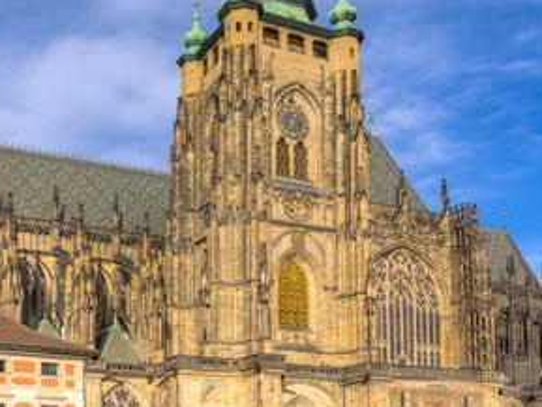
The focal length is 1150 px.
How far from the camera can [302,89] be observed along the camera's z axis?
74343 mm

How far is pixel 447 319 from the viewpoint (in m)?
75.8

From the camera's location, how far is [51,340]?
52.7m

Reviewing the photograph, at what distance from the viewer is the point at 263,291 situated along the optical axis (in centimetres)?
6688

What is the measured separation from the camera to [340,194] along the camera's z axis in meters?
73.1

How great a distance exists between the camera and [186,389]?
2551 inches

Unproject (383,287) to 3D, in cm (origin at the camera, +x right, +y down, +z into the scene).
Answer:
(709, 533, 7392)

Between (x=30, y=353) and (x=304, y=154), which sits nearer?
(x=30, y=353)

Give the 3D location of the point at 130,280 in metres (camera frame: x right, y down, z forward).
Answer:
(-9.15, 5.01, 74.68)

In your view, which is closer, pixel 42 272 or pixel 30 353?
pixel 30 353

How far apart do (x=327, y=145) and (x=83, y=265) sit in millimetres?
17394

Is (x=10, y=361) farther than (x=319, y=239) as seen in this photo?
No

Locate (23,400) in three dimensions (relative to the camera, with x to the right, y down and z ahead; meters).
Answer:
(-11.03, 8.79, 51.03)

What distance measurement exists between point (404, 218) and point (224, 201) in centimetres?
1341

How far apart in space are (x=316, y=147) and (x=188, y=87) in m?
9.87

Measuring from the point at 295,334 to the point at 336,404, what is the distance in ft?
15.6

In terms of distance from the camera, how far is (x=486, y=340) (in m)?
74.7

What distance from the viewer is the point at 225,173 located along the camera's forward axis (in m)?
69.2

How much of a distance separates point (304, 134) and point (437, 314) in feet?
47.7

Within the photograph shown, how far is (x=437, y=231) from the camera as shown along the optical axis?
76972mm

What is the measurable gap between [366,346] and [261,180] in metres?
11.6
